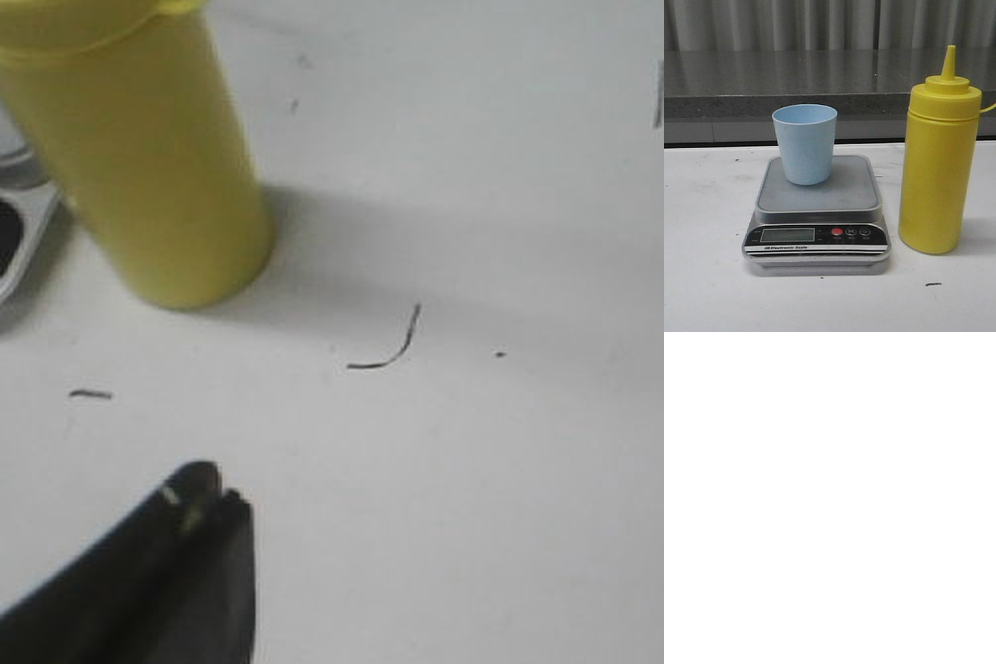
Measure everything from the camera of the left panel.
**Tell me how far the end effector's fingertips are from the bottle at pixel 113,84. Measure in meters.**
~0.185 m

